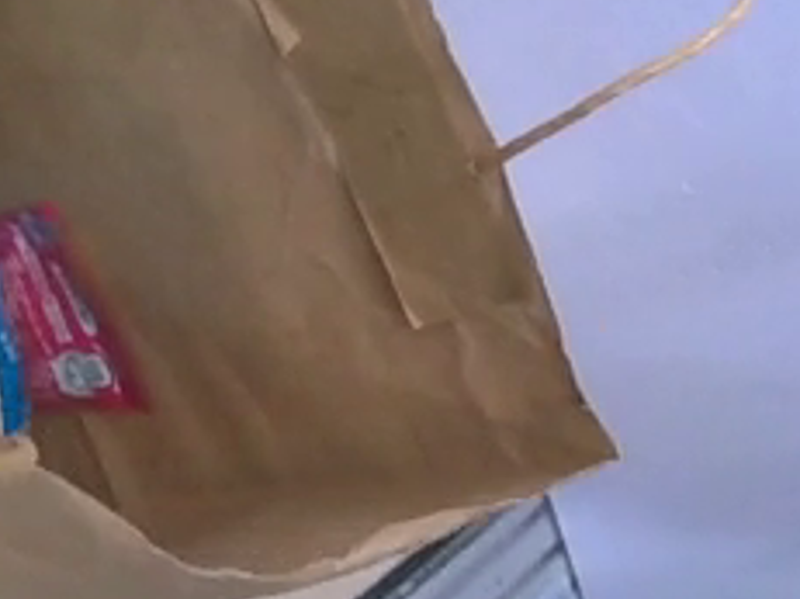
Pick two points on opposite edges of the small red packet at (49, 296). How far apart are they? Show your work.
True span ≈ 8.5 cm
Edges: (18, 214), (92, 411)
Apparent span = √((92 - 18)² + (411 - 214)²) = 210 px
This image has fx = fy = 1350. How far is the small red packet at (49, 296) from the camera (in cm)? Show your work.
Distance = focal length · true span / apparent span = 1350 · 8.5 / 210 = 54.6 cm
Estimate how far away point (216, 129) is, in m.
0.41
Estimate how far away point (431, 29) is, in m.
0.35
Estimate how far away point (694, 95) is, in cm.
76.2
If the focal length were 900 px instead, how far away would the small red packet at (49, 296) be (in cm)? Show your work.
Distance = focal length · true span / apparent span = 900 · 8.5 / 210 = 36.4 cm
